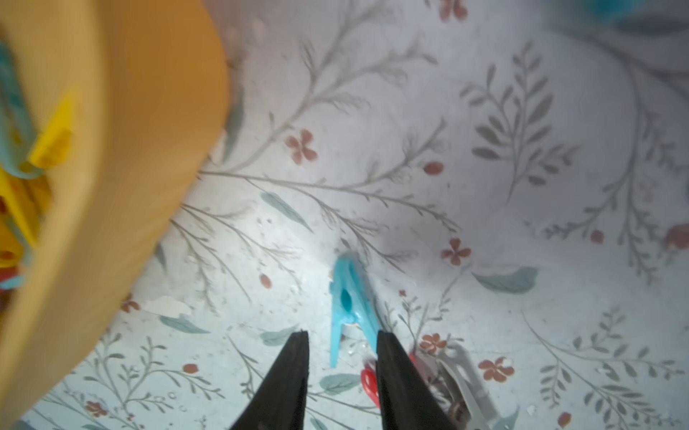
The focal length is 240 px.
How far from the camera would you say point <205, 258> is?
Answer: ~13.0 cm
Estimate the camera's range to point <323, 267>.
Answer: ~12.3 cm
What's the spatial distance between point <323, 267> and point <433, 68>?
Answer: ~9.5 cm
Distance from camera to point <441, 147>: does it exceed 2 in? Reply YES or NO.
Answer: YES
